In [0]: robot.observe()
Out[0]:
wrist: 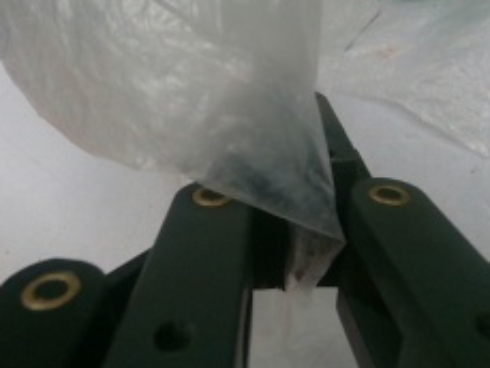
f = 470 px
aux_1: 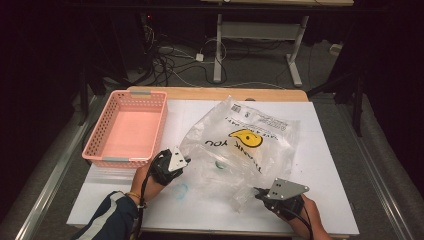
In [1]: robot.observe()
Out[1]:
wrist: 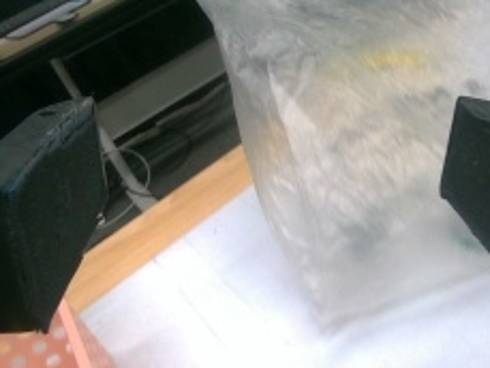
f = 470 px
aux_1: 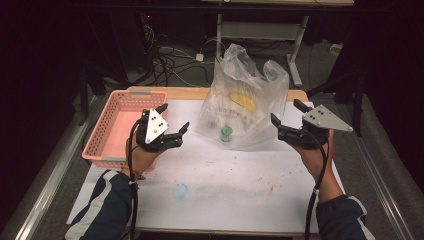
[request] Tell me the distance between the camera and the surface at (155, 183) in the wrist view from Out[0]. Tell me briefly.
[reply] That's 172 millimeters.
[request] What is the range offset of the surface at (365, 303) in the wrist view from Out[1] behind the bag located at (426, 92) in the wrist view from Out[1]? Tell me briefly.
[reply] Roughly 50 millimeters.
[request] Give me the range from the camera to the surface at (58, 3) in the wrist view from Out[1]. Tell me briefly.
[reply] That's 1232 millimeters.
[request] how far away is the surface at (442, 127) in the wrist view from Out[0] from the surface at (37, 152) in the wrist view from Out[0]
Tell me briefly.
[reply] ~159 millimeters
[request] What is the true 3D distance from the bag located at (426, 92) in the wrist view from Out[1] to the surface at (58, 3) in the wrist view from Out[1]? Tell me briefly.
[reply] roughly 1245 millimeters
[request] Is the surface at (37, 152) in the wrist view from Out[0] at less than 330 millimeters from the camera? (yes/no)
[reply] yes
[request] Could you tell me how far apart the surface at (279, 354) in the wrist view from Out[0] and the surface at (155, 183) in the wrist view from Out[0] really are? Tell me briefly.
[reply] About 75 millimeters.
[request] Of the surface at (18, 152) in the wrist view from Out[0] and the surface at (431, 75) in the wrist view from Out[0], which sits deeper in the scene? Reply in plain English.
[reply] The surface at (18, 152) in the wrist view from Out[0], I'd say.
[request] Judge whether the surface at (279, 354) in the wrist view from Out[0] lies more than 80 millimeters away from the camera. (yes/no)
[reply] yes
